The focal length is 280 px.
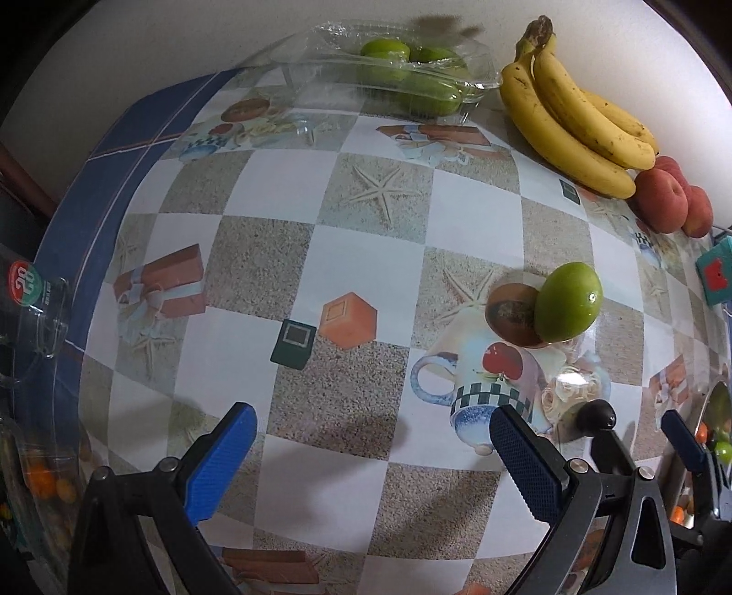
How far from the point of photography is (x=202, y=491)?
0.061 metres

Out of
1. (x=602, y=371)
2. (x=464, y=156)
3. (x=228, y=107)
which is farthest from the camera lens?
(x=228, y=107)

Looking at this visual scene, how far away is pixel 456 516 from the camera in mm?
127

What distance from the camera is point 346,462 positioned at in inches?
5.28

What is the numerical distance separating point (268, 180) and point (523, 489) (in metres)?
0.221

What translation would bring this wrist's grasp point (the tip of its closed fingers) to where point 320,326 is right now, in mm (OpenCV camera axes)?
(-27, -32, 19)

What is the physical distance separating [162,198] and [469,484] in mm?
296

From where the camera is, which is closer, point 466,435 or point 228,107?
point 466,435

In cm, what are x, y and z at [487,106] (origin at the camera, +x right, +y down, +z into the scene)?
(12.0, -22.0, 20.6)

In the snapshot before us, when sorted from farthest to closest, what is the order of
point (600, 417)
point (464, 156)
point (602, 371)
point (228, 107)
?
point (228, 107), point (464, 156), point (602, 371), point (600, 417)

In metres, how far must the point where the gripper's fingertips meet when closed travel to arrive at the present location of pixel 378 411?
0.016

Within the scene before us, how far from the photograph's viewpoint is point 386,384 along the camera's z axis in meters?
0.144

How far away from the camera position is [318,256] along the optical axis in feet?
0.518

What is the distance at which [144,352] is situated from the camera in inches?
5.66

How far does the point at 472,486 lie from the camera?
131mm

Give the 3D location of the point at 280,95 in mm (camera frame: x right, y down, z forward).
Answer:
(-90, -226, 202)

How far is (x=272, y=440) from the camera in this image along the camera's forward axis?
0.445 feet

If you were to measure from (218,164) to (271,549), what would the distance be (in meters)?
0.271

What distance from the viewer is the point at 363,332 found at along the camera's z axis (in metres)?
0.150

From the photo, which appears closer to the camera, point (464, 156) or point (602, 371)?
point (602, 371)

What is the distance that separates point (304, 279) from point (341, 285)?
0.070 ft

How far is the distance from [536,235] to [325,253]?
0.144m

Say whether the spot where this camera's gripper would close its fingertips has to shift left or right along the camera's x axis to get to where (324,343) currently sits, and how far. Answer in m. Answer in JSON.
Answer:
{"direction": "left", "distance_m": 0.024}

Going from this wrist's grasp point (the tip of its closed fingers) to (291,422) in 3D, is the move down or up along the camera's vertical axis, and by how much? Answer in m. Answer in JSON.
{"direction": "down", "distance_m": 0.018}

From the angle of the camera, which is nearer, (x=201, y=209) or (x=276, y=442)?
(x=276, y=442)

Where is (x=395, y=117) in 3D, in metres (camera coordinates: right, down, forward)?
(0.022, -0.174, 0.192)

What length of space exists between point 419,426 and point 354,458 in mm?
38
